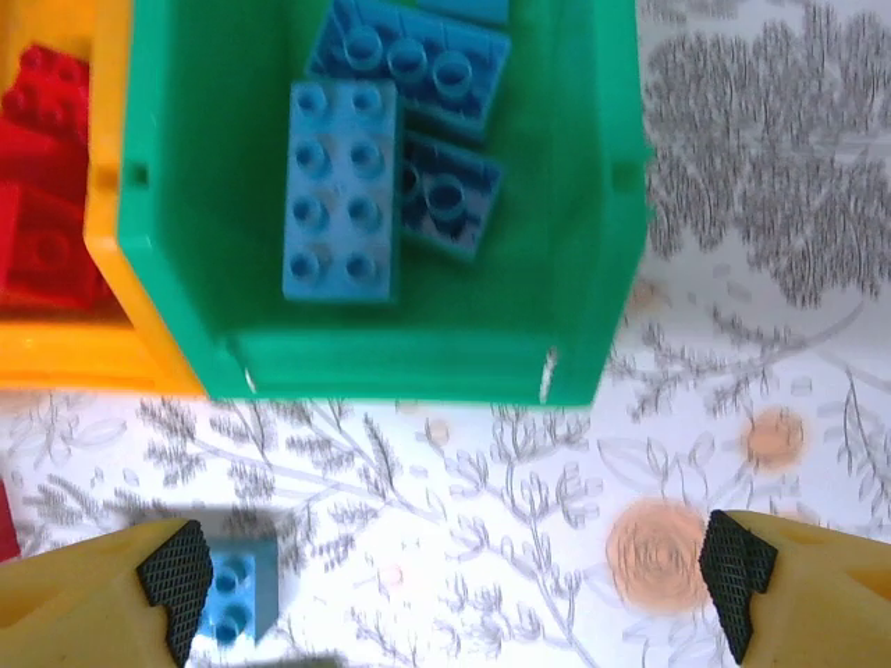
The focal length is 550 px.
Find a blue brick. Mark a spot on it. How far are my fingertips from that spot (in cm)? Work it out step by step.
Where the fingertips would meet: at (456, 540), depth ≈ 9.3 cm
Blue brick: at (447, 63), depth ≈ 17.8 cm
Forward = object depth − fingertip depth = 17.8 − 9.3 = 8.5 cm
Right of the fingertips ≈ -0.2 cm
Down from the fingertips ≈ -12.5 cm
Total distance = √(forward² + right² + down²) = √(8.5² + (-0.2)² + (-12.5)²) = 15.1 cm
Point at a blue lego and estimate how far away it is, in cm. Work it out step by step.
Position in the image: (450, 184)
Edges: (424, 241), (458, 147)
Span in pixels = √((458 − 424)² + (241 − 147)²) = 100 px
True span ≈ 3.3 cm
Depth = focal length × true span ÷ span in pixels = 550 × 3.3 ÷ 100 = 18.1 cm
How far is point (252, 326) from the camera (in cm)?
17.6
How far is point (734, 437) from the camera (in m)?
0.189
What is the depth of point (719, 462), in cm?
18.8
